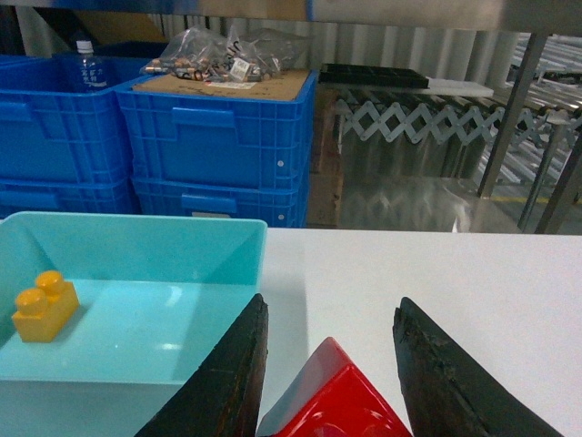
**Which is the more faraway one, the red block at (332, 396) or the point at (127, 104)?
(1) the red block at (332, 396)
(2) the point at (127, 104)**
(2)

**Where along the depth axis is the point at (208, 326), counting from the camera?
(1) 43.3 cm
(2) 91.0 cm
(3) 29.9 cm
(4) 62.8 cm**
(1)

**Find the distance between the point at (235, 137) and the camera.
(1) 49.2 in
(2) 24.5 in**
(2)

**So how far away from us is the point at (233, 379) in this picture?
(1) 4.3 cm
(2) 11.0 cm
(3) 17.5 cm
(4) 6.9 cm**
(4)

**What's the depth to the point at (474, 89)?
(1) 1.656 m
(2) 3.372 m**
(1)

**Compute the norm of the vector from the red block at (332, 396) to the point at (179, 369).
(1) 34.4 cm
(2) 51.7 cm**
(1)

